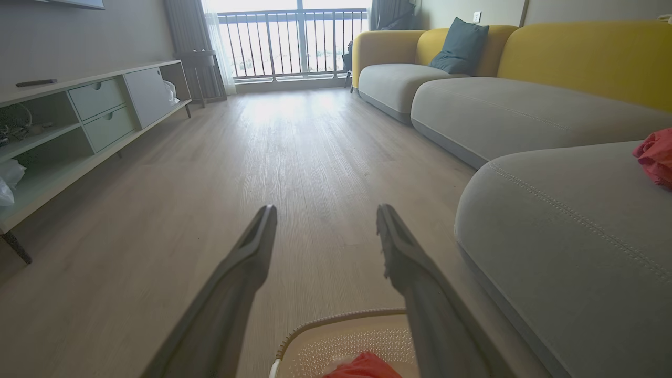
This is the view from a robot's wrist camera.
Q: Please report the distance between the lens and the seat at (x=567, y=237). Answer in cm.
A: 39.9
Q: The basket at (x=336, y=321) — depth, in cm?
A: 45.5
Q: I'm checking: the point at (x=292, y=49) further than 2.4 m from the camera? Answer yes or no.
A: Yes
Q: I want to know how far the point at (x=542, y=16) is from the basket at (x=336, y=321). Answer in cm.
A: 212.2
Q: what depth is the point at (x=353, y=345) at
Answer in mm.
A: 487
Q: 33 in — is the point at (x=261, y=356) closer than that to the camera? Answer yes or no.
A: Yes
